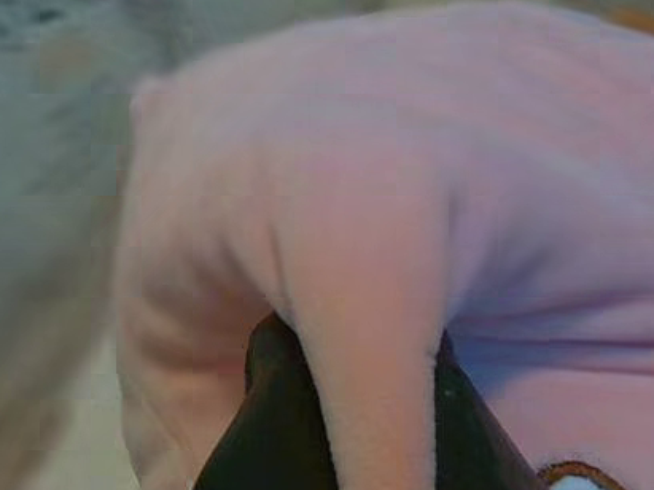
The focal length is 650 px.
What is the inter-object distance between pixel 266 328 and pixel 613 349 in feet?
0.212

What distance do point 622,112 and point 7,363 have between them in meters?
0.415

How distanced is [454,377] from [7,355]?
44.1 centimetres

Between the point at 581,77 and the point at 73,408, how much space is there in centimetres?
38.9

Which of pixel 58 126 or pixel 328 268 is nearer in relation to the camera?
pixel 328 268

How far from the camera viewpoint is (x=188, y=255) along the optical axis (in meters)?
0.095

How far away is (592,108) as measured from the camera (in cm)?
14.8

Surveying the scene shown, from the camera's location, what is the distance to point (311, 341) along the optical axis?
0.216 feet

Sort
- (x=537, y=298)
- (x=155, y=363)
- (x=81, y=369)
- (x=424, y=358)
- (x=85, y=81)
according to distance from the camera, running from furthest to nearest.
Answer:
(x=85, y=81), (x=81, y=369), (x=155, y=363), (x=537, y=298), (x=424, y=358)

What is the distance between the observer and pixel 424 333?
0.066 m

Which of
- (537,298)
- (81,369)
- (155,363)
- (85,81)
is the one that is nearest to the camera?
(537,298)

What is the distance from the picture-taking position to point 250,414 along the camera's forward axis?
0.063 m

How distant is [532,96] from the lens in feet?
0.455

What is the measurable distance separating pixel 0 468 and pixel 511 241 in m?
0.393

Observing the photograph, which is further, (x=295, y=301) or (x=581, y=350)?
(x=581, y=350)

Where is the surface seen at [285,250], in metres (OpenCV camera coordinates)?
(-0.005, 0.001, 0.073)

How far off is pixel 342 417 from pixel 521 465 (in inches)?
0.69

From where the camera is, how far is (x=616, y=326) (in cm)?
10.5

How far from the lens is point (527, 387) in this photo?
0.337ft

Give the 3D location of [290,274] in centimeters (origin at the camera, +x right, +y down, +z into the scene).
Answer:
(-0.4, 0.3, 7.1)

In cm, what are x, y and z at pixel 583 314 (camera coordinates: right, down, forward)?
(4.0, 1.1, 10.3)

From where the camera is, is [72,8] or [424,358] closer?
[424,358]

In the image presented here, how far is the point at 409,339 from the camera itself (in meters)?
0.065
